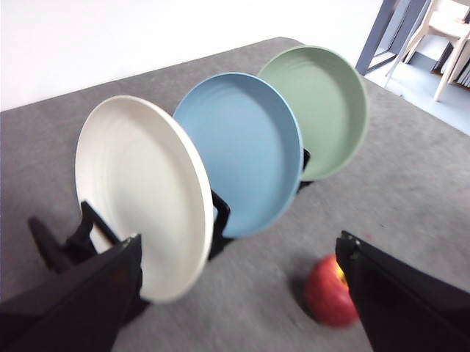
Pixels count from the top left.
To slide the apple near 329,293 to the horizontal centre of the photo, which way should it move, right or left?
Left.
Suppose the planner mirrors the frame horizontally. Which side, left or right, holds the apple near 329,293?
Left.
